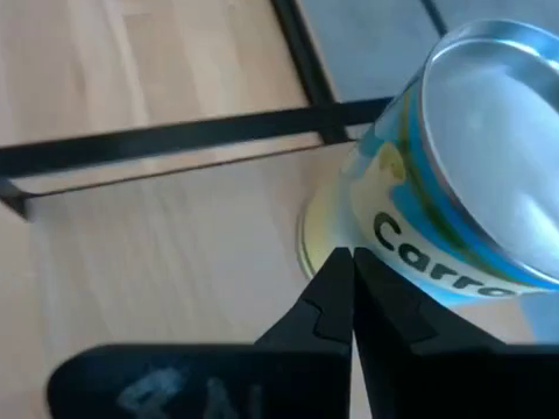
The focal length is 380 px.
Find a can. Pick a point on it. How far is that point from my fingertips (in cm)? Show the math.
Where the fingertips would meet: pixel (344, 271), depth ≈ 10.9 cm
Can: pixel (497, 187), depth ≈ 9.8 cm
Forward = object depth - fingertip depth = 9.8 - 10.9 = -1.1 cm
Right of the fingertips ≈ 3.9 cm
Down from the fingertips ≈ -2.3 cm
Distance = √(forward² + right² + down²) = √((-1.1)² + 3.9² + (-2.3)²) = 4.7 cm
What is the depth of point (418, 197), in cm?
8.8
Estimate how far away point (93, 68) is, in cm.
32.1
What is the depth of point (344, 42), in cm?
157.4
